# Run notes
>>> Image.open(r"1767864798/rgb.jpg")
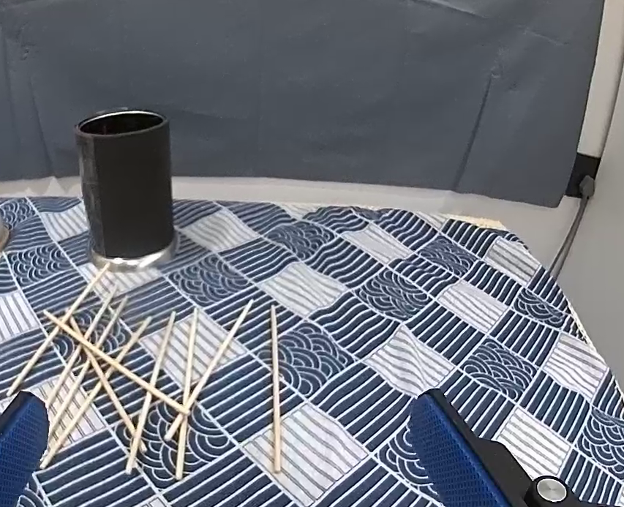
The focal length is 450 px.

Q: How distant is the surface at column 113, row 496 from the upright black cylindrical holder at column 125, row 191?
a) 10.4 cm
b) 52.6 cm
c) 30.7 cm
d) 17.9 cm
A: c
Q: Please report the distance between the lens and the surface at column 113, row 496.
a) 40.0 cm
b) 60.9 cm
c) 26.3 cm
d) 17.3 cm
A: c
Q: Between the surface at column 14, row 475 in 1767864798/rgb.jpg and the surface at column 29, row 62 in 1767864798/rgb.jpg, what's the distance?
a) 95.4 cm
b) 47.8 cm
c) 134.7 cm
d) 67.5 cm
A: d
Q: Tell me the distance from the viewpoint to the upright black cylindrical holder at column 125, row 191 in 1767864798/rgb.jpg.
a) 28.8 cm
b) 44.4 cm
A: b
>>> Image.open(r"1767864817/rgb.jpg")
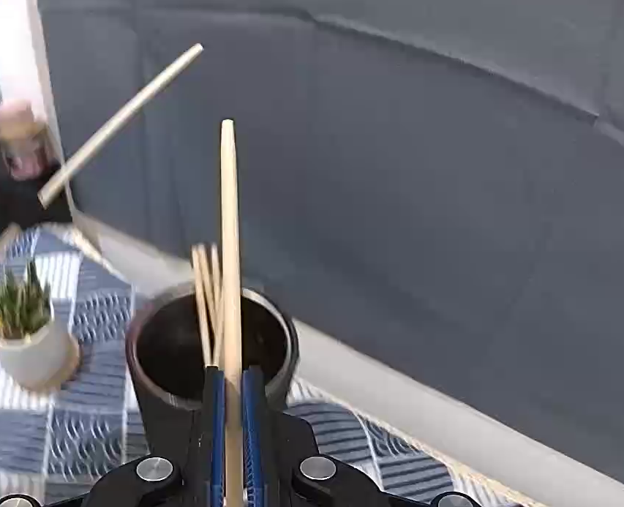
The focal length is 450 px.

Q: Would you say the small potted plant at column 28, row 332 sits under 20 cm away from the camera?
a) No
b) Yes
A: a
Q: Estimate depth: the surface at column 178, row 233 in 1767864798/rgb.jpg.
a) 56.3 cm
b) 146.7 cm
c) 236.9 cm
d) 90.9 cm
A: a
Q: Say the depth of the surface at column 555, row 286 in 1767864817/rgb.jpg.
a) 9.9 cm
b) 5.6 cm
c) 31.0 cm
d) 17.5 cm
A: c
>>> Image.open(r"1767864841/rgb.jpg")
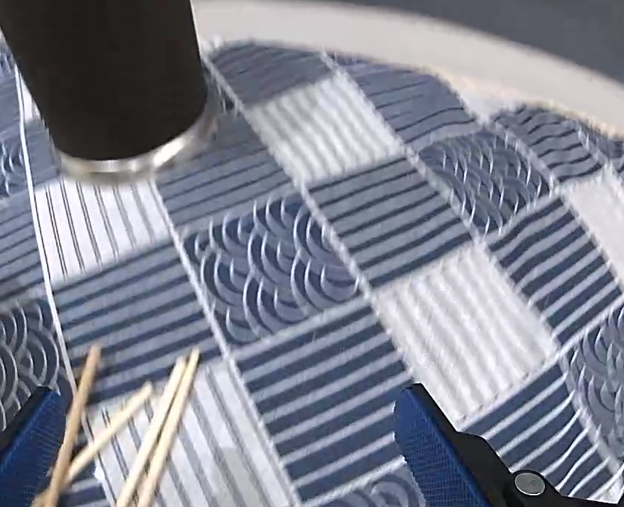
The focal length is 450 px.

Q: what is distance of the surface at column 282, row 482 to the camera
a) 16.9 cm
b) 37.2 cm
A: a
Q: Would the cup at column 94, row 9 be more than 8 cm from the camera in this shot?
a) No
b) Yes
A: b
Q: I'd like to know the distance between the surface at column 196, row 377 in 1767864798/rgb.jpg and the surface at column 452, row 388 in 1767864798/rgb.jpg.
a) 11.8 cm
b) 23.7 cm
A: b
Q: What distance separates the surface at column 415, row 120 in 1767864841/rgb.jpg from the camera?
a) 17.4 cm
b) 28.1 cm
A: b
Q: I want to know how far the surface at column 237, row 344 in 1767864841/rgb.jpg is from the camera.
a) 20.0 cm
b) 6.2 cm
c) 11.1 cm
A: a
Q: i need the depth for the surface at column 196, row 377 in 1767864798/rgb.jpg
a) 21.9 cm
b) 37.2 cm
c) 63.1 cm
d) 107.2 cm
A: b
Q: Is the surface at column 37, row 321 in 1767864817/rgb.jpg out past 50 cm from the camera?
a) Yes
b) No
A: b
